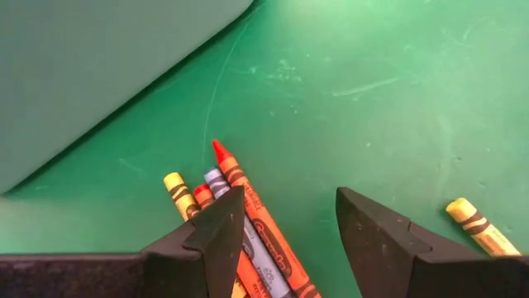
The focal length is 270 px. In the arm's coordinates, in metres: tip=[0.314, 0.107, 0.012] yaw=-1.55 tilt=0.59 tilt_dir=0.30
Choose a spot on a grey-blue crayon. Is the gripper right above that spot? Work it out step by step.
Grey-blue crayon: pixel (254, 247)
Going straight down, the gripper lands at: (295, 199)
Offset right in the image ≈ -0.019 m
Offset up in the image ≈ -0.022 m
Image right, in the arm's axes = (cos(yaw), sin(yaw)) = (cos(-1.55), sin(-1.55)) = (0.021, -1.000)
Image up, in the arm's axes = (-sin(yaw), cos(yaw)) = (1.000, 0.021)
Move = offset right * image right + offset up * image up = -0.019 * (0.021, -1.000) + (-0.022) * (1.000, 0.021) = (-0.022, 0.019) m
New position = tip + move = (0.314, 0.107) + (-0.022, 0.019) = (0.292, 0.126) m
Distance to move = sqrt((-0.022)^2 + 0.019^2) = 0.029 m
Lined up (within 0.02 m)? 0.029 >= 0.02, so no
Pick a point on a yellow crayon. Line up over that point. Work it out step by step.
Yellow crayon: pixel (464, 212)
Going straight down, the gripper lands at: (295, 199)
Offset right in the image ≈ 0.067 m
Offset up in the image ≈ -0.006 m
Image right, in the arm's axes = (cos(yaw), sin(yaw)) = (cos(-1.55), sin(-1.55)) = (0.021, -1.000)
Image up, in the arm's axes = (-sin(yaw), cos(yaw)) = (1.000, 0.021)
Move = offset right * image right + offset up * image up = 0.067 * (0.021, -1.000) + (-0.006) * (1.000, 0.021) = (-0.005, -0.067) m
New position = tip + move = (0.314, 0.107) + (-0.005, -0.067) = (0.309, 0.040) m
Distance to move = sqrt((-0.005)^2 + (-0.067)^2) = 0.067 m
Lined up before the move (within 0.02 m)? 0.067 >= 0.02, so no
